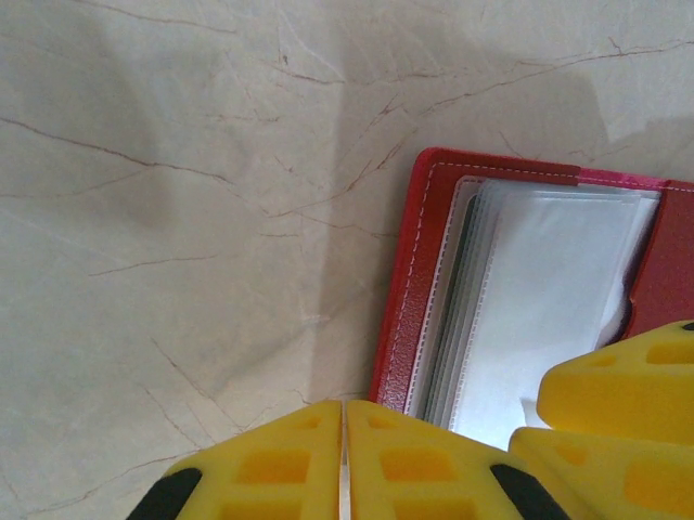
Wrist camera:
Q: lateral offset of the red cover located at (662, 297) from the end effector's fingertips. Answer in cm.
That's 11.7 cm to the right.
Estimate depth: the red cover. Answer in cm.
15.4 cm, roughly.
